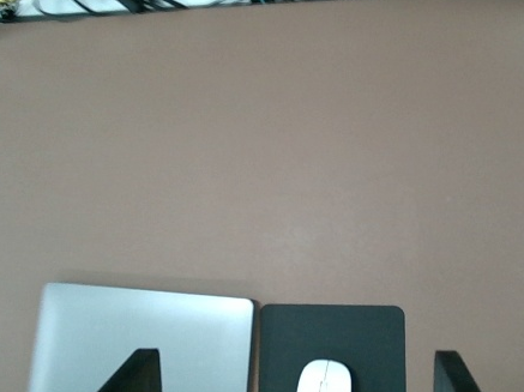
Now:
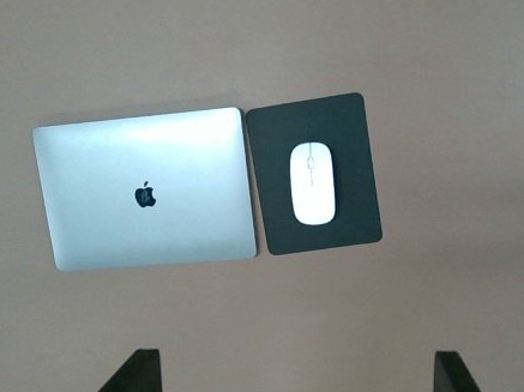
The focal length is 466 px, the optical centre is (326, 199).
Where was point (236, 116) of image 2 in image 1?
[248, 311]
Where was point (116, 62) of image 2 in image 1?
[141, 228]
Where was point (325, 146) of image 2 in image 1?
[346, 370]
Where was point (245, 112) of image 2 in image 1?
[260, 305]
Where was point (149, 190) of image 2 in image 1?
hidden
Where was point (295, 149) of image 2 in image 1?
[309, 365]
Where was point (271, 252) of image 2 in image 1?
out of view
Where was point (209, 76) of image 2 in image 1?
[229, 257]
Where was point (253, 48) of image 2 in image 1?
[283, 234]
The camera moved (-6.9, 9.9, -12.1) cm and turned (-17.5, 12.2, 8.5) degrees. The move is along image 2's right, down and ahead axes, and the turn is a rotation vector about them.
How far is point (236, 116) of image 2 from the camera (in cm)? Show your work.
Match in image 1: (248, 311)
Lens distortion: small
Without the rotation = (248, 311) rotated by (17.5, -12.2, -8.5) degrees = (152, 187)
Disparity in x = 152 - 236 = -84 px
Pixels from centre = 152 - 326 = -174 px
Depth = (focal length * move right - pixels from centre * move ahead) / disparity = (466 * (-6.9) - (-174) * (-12.1)) / (-84) = (-3215.4 - 2105.4) / (-84) = -5320.8 / (-84) = 63.3 cm
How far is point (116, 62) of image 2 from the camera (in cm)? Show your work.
Match in image 1: (141, 228)
Lens distortion: small
Without the rotation = (141, 228) rotated by (17.5, -12.2, -8.5) degrees = (4, 118)
Disparity in x = 4 - 116 = -112 px
Pixels from centre = 4 - 326 = -322 px
Depth = (focal length * move right - pixels from centre * move ahead) / disparity = (466 * (-6.9) - (-322) * (-12.1)) / (-112) = (-3215.4 - 3896.2) / (-112) = -7111.6 / (-112) = 63.5 cm
